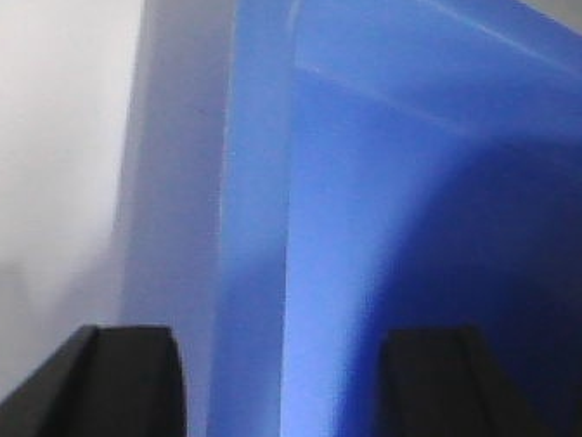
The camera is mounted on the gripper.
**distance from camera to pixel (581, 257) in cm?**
Roughly 25.3 centimetres.

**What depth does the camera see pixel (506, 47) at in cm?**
21.3 centimetres from the camera.

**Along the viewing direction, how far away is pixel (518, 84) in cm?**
22.5 centimetres, roughly.

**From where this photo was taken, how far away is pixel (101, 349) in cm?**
The depth is 10.2 centimetres.

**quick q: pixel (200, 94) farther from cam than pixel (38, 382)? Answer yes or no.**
yes

